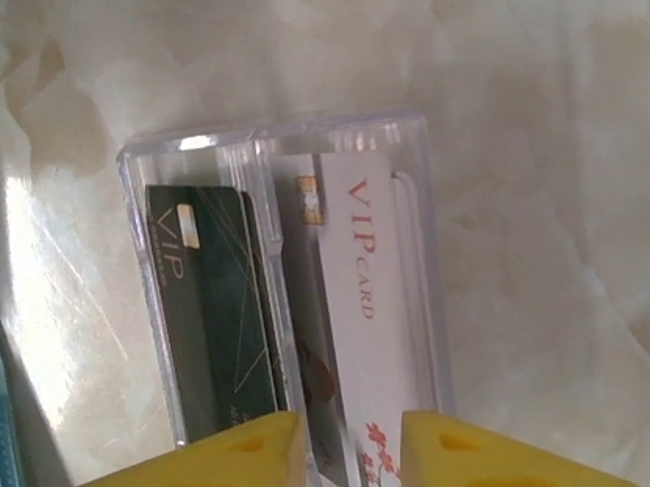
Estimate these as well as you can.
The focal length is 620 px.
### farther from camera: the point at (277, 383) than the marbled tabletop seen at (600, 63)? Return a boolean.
false

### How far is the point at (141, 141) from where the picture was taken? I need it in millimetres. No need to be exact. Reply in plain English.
Along the camera's viewing axis, the point at (141, 141) is 182 mm out.

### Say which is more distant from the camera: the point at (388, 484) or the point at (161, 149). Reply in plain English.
Of the two, the point at (388, 484) and the point at (161, 149), the farther is the point at (161, 149).

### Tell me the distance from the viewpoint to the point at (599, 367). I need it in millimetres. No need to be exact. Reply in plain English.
Seen from the camera, the point at (599, 367) lies at a depth of 189 mm.

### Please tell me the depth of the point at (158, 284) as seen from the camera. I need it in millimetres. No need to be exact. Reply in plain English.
The scene depth at the point at (158, 284) is 188 mm.

